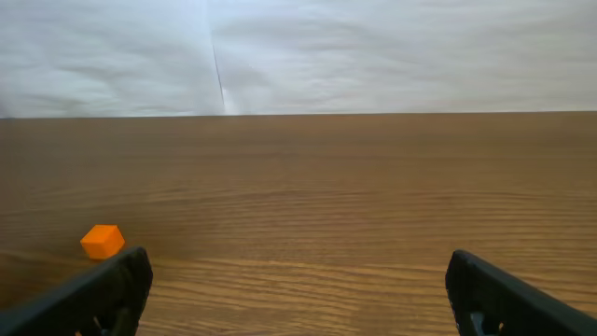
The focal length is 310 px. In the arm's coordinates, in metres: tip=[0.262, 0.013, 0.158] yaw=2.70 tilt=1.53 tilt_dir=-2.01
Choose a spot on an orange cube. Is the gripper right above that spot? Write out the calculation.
Orange cube: at (103, 240)
Where the gripper would land: below the picture
Gap right in the picture ~ -0.217 m
Gap up in the picture ~ 0.165 m
Picture right, in the arm's axes = (cos(yaw), sin(yaw)) = (cos(2.70), sin(2.70)) = (-0.904, 0.427)
Picture up, in the arm's axes = (-sin(yaw), cos(yaw)) = (-0.427, -0.904)
Move = gap right * picture right + gap up * picture up = -0.217 * (-0.904, 0.427) + 0.165 * (-0.427, -0.904) = (0.126, -0.242) m
Goal = tip + move = (0.262, 0.013) + (0.126, -0.242) = (0.388, -0.229) m
Length of the move = sqrt(0.126**2 + (-0.242)**2) = 0.273 m
Lined up (within 0.02 m)? 0.273 >= 0.02, so no
